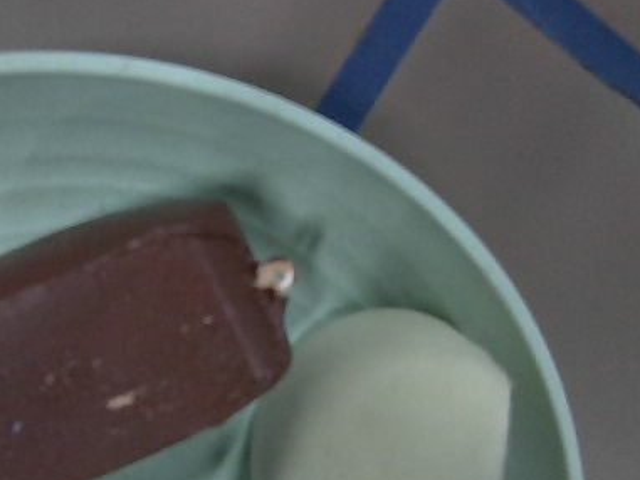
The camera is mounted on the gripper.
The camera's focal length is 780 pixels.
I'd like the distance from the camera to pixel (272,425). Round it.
approximately 14 cm

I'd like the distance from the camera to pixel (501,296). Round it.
approximately 15 cm

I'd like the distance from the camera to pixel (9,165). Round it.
approximately 14 cm

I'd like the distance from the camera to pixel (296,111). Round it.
approximately 13 cm

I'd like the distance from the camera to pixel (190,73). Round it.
approximately 13 cm

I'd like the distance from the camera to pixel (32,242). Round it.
approximately 14 cm

